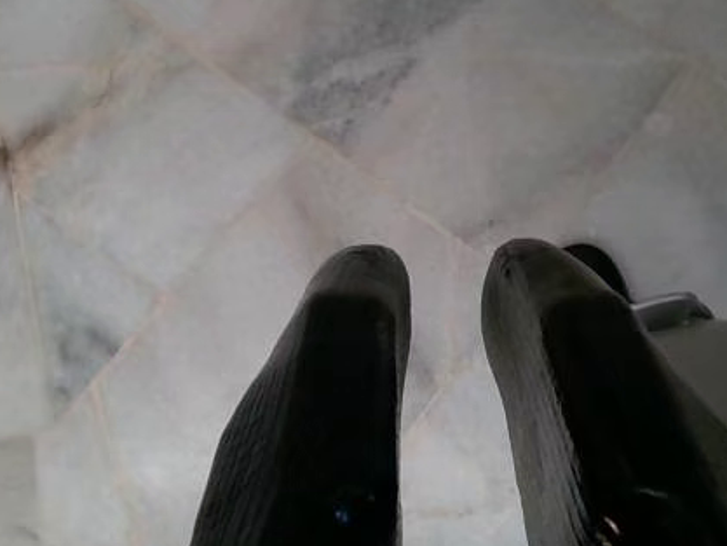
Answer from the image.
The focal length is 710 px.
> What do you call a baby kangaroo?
A joey
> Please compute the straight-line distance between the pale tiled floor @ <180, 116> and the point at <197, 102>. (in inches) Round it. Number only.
1
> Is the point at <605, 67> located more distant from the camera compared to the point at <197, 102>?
No
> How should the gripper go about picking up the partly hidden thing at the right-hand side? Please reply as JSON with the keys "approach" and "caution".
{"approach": "move to the right until the whole object is in view, then close gently on a clear edge", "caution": "avoid bumping it with the right finger, which is blocking part of it"}
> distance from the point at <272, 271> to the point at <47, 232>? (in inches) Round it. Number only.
11
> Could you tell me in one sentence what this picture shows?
Two gripper fingers point out over a pale, veined tiled floor, with a partly hidden object with a curved edge at the right.
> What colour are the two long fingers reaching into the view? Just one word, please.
Black
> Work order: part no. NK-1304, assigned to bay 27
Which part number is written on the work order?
The part number is NK-1304.
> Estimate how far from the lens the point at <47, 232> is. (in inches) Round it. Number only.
32
